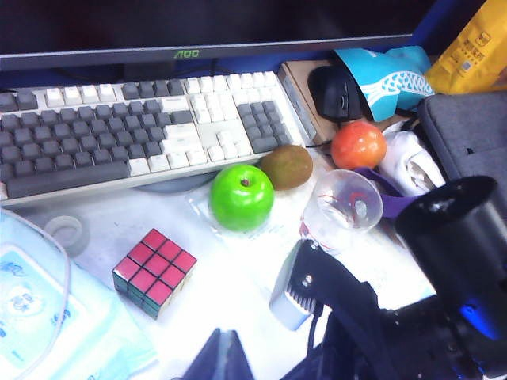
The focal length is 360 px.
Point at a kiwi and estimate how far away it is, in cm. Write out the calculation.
Location: (287, 165)
Opposite edges: (276, 148), (300, 185)
Apparent size = √((300 − 276)² + (185 − 148)²) = 44 px
True size ≈ 5.9 cm
Distance = focal length × true size / apparent size = 360 × 5.9 / 44 = 48.3 cm
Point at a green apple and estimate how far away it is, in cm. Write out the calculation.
Location: (242, 194)
Opposite edges: (242, 164), (242, 230)
Apparent size = 230 − 164 = 66 px
True size ≈ 7.9 cm
Distance = focal length × true size / apparent size = 360 × 7.9 / 66 = 43.1 cm
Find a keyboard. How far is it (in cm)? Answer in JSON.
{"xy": [73, 140], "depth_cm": 40.8}
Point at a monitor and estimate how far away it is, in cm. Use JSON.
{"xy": [57, 33], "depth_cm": 28.0}
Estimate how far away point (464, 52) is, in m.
0.61
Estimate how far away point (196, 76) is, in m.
0.52
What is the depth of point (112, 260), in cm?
39.7
